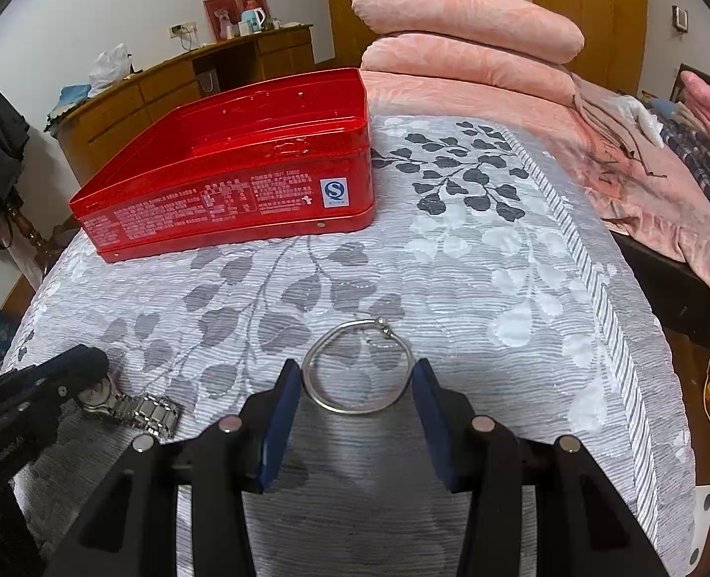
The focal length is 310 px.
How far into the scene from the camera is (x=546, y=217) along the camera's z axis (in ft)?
0.625

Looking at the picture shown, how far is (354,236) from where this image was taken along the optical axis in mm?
191

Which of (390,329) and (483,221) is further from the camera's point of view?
(483,221)

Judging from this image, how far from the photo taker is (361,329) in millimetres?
147

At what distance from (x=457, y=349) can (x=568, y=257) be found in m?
0.109

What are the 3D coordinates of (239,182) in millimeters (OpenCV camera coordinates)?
(-68, -62, 161)

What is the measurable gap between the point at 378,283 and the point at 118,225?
19.9cm

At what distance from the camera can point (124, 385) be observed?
0.433ft

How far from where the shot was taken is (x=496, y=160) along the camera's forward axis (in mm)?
246

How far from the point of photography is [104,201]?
0.515ft

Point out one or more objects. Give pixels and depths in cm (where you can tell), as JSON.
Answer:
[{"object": "thin silver bangle", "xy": [356, 365]}, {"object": "watch", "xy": [144, 409], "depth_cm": 12.2}]

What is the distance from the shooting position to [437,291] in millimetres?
157

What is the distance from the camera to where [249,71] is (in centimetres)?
169.8

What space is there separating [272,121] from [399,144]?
0.172m

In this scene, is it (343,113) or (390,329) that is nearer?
(390,329)

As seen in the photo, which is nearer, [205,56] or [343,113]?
[343,113]

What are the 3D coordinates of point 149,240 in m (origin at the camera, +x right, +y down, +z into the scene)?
(-0.155, -0.037, 0.189)

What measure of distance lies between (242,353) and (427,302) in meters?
0.098
